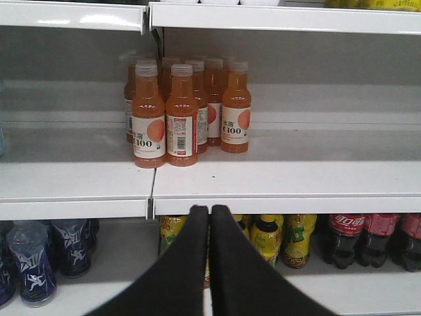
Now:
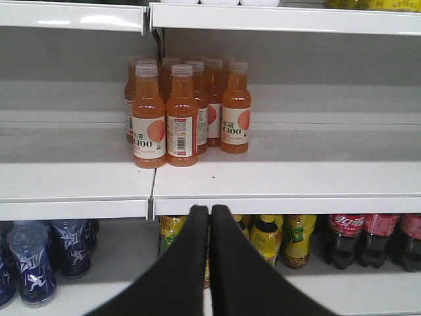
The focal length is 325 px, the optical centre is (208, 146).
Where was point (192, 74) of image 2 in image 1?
[192, 73]
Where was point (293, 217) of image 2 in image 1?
[294, 217]
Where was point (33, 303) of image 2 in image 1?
[33, 302]
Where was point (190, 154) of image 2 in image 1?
[190, 154]
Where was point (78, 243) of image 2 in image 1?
[78, 243]
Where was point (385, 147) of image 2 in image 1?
[385, 147]
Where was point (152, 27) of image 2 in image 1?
[152, 26]
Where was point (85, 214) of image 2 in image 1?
[85, 214]
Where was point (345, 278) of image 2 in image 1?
[345, 278]
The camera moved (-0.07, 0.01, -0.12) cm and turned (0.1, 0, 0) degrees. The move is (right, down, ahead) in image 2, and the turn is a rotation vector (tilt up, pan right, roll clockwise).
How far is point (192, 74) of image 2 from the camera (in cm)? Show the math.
Same point in image 1: (192, 73)
Lens distortion: small
Without the rotation = (192, 73) rotated by (-0.1, 0, 0) degrees = (192, 74)
Shift in x = 192 - 192 = 0 px, too small to triangulate
Depth by eye ~ 60.8 cm
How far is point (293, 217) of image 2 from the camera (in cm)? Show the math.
Same point in image 1: (294, 217)
Lens distortion: small
Without the rotation = (294, 217) rotated by (-0.1, 0, 0) degrees = (294, 218)
Shift in x = 294 - 293 = 1 px, too small to triangulate
Depth by eye ~ 75.4 cm
